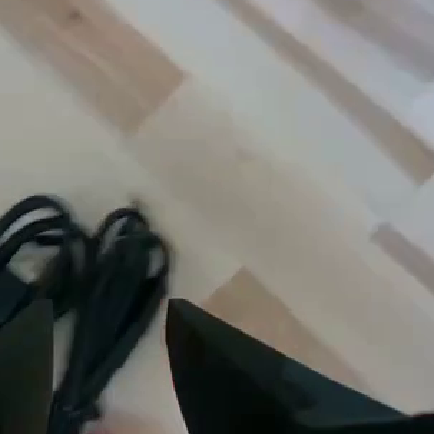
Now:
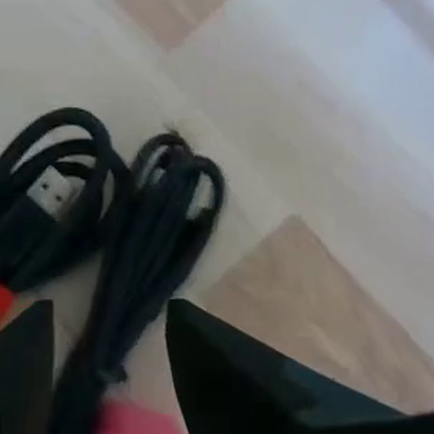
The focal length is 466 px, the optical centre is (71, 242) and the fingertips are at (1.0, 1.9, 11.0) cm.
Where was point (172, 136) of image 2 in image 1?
[130, 209]
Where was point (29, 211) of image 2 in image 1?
[12, 278]
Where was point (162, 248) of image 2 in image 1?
[122, 303]
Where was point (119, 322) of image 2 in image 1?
[89, 368]
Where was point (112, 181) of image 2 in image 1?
[82, 247]
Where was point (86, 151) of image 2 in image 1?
[58, 225]
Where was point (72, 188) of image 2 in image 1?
[47, 256]
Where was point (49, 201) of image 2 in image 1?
[28, 268]
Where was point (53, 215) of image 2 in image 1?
[32, 280]
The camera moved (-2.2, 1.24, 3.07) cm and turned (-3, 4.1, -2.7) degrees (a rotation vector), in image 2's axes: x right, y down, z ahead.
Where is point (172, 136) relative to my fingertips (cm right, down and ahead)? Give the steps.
Same point in image 1: (130, 209)
Lens distortion: small
Without the rotation = (130, 209) rotated by (3, -4.1, 2.7) degrees = (99, 187)
Parallax in x = 99 − 172 = -73 px
Pixels from centre = 99 − 71 = 28 px
Depth = (focal length × move right − pixels from centre × move ahead) / parallax = (466 × (-2.2) − 28 × 3.07) / (-73) = (-1025.2 − 85.96) / (-73) = -1111.16 / (-73) = 15.2 cm
Right of the camera = (x − centre x) × depth / focal length = (172 − 71) × 15.2 / 466 = 3.3 cm
Down from the camera = (y − centre y) × depth / focal length = (136 − 242) × 15.2 / 466 = -3.5 cm
Offset = (right, down, depth) − fingertips = (3.3, -3.5, 15.2) − (1.0, 1.9, 11.0) = (2.3, -5.4, 4.2) cm
Between the fingers? no
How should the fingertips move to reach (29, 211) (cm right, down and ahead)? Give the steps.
Same point in image 1: (12, 278)
Lens distortion: small
Without the rotation = (12, 278) rotated by (3, -4.1, 2.7) degrees = (-23, 250)
Parallax in x = -23 − 29 = -52 px
Pixels from centre = -23 − 71 = -94 px
Depth = (focal length × move right − pixels from centre × move ahead) / parallax = (466 × (-2.2) − (-94) × 3.07) / (-52) = (-1025.2 − (-288.58)) / (-52) = -736.62 / (-52) = 14.2 cm
Right of the camera = (x − centre x) × depth / focal length = (29 − 71) × 14.2 / 466 = -1.3 cm
Down from the camera = (y − centre y) × depth / focal length = (211 − 242) × 14.2 / 466 = -0.9 cm
Offset = (right, down, depth) − fingertips = (-1.3, -0.9, 14.2) − (1.0, 1.9, 11.0) = (-2.3, -2.8, 3.2) cm
Between the fingers? no
